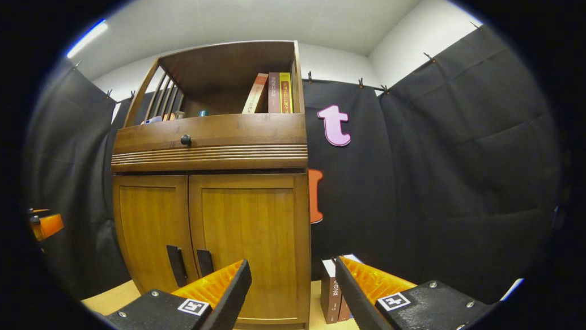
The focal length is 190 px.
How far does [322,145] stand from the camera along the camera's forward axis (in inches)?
38.28

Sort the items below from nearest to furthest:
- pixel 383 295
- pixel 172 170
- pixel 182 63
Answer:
pixel 383 295
pixel 172 170
pixel 182 63

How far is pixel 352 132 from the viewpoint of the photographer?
101.0cm

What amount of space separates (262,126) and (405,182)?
35.41 inches

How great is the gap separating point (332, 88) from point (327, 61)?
1167 millimetres

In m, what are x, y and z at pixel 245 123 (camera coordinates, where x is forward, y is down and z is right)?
(0.376, -0.104, -0.102)

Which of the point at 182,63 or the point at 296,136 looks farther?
the point at 182,63

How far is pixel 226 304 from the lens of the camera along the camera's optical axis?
7.0 centimetres

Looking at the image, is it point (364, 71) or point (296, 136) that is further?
point (364, 71)

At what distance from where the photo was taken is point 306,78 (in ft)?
3.670

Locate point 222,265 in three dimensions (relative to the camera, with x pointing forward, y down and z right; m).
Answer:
(0.316, 0.244, -0.151)

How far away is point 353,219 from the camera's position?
0.892 m

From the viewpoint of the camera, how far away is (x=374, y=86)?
117.3 centimetres

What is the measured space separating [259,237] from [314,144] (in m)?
0.719

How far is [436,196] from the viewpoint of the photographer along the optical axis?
66.6 cm

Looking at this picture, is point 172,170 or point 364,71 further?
point 364,71

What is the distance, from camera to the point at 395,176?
3.197 ft

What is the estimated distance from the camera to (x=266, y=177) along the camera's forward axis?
0.362 metres

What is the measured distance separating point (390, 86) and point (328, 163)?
2.952 feet

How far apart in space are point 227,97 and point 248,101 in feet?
1.123

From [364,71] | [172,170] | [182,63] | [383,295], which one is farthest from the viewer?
[364,71]

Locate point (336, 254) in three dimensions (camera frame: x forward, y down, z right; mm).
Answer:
(845, 540, 242)

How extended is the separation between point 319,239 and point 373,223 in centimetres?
31.4
